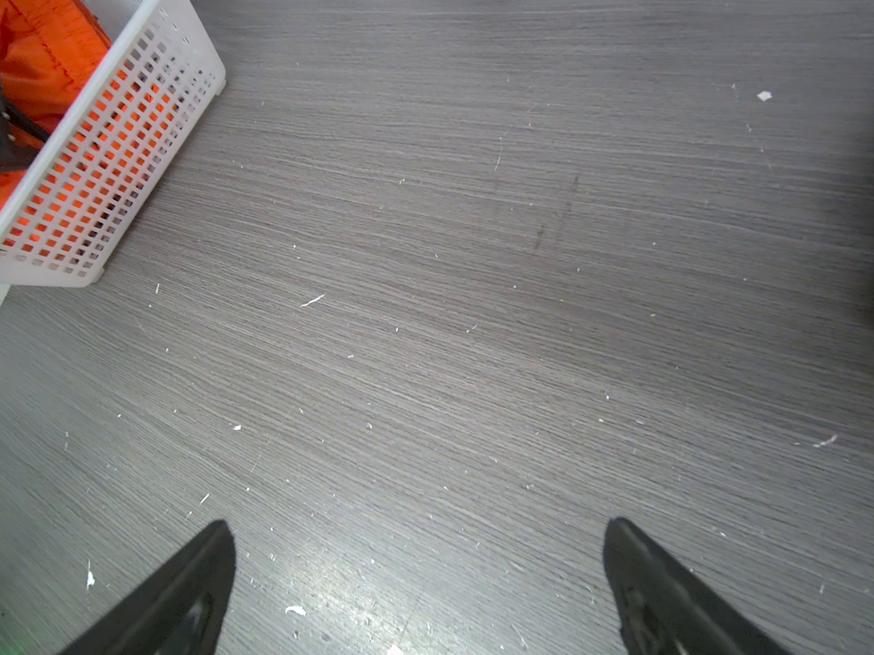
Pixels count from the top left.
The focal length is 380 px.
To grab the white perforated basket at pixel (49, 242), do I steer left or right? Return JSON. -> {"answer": "left"}
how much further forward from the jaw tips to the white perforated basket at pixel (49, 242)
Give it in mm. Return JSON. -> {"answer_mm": 289}
